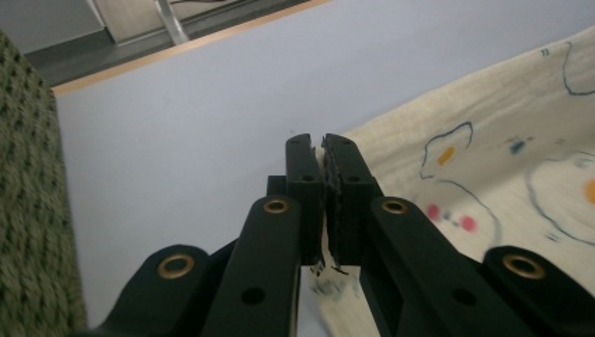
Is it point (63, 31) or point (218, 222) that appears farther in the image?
point (63, 31)

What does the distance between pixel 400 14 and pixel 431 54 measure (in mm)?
60

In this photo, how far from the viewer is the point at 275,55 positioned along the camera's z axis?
254 mm

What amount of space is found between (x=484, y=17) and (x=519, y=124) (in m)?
0.149

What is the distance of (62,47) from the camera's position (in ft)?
4.217

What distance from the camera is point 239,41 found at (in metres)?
0.265

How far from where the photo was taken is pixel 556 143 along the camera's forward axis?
0.186 m

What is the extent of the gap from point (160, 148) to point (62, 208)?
0.210 feet

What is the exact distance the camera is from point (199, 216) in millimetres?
174

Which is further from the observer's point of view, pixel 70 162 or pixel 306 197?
pixel 70 162

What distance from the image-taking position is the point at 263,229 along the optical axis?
69mm

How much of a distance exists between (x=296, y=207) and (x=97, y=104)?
0.219 metres

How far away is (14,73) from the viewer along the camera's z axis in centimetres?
18.5

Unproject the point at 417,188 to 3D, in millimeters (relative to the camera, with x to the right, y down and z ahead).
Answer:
(67, 12, 168)

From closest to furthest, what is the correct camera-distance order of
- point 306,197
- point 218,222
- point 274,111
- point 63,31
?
1. point 306,197
2. point 218,222
3. point 274,111
4. point 63,31

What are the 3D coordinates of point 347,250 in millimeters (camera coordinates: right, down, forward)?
(14, 23, 84)

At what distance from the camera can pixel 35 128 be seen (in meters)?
0.183

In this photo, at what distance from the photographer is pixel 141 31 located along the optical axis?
1434 mm

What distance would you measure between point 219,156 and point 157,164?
0.040 metres

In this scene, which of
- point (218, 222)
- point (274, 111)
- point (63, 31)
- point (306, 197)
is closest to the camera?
point (306, 197)

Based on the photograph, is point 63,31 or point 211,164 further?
point 63,31

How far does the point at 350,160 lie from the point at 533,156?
6.13 inches

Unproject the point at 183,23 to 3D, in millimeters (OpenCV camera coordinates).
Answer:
(-529, -678, 1415)
